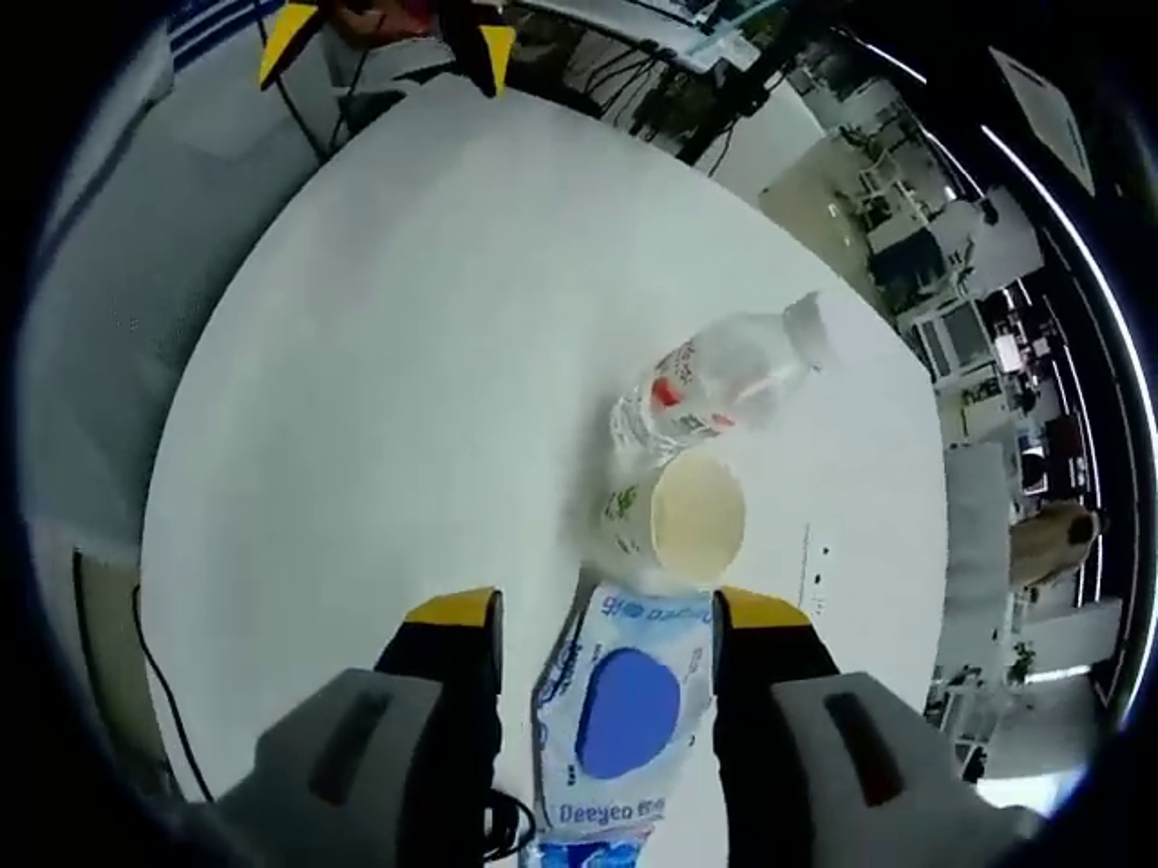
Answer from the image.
[request] I want to know how far the wipes pack at 625,695 is from the camera.
[reply] roughly 21.1 cm
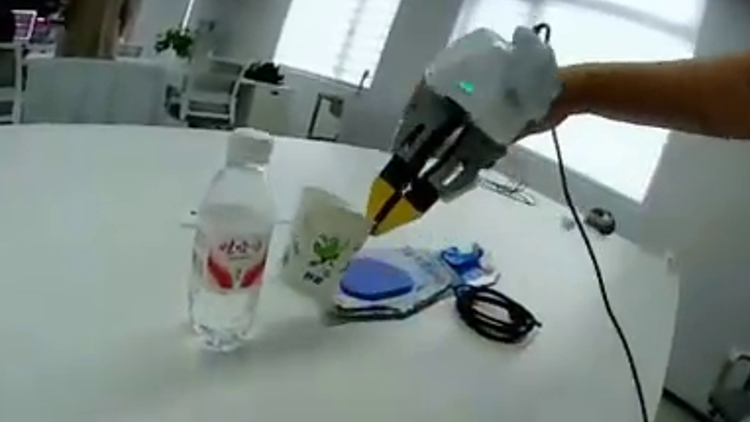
[request] I want to know how far the bottle at 236,209 is from the camera.
[reply] roughly 27.2 cm
